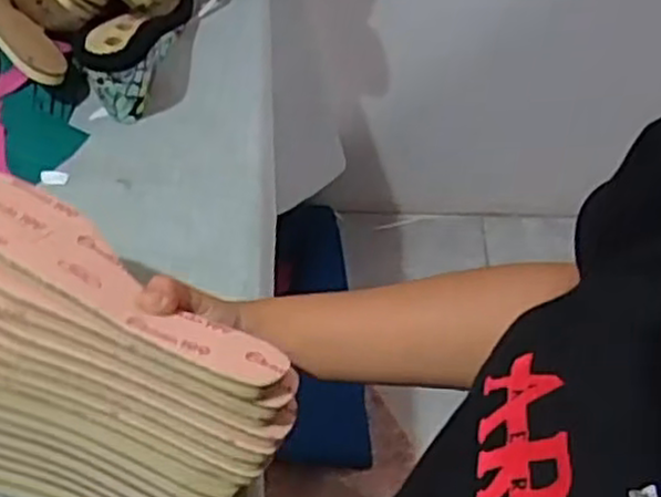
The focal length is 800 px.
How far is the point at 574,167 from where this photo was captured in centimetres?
144.2

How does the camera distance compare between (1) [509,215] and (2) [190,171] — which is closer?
(2) [190,171]

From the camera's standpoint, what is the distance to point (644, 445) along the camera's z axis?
0.217m

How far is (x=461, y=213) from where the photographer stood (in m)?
1.603

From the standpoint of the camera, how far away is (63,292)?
0.412 m

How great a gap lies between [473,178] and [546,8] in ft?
1.109

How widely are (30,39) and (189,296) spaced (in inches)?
14.65

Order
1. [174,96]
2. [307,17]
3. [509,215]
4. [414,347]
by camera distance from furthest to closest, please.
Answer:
[509,215] → [307,17] → [174,96] → [414,347]

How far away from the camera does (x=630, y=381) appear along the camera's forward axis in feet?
0.755

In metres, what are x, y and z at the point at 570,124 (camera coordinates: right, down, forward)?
(0.386, -0.197, 1.365)

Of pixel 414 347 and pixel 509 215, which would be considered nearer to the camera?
pixel 414 347

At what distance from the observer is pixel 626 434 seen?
0.223 meters

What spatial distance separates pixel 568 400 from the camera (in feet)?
0.788

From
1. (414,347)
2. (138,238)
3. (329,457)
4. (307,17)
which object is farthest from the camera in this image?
(329,457)

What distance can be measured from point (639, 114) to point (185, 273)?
0.947 meters

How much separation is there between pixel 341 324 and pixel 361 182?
3.144 feet

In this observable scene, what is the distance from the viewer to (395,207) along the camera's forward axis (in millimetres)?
1603

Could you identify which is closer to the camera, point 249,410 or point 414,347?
point 249,410

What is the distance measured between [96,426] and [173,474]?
0.050 meters

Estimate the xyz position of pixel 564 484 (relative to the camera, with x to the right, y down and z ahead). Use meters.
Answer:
(0.066, 0.067, 0.230)

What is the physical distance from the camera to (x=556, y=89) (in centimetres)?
131.6

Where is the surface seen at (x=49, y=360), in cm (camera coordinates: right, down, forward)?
(-15.1, 6.0, 41.7)

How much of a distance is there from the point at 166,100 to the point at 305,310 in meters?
0.346
